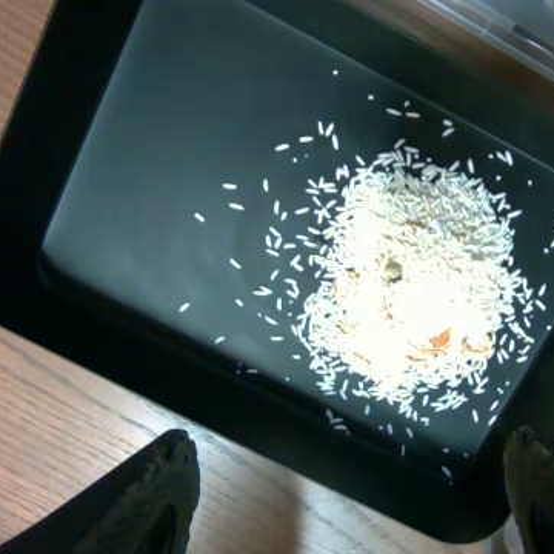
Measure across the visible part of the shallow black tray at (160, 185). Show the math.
True size ≈ 18.7 cm
Edges: (217, 430), (410, 39)
Size in pixels = √((410 - 217)² + (430 - 39)²) = 436 px
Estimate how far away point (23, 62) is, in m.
0.240
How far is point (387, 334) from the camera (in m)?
0.250
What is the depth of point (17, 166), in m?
0.216
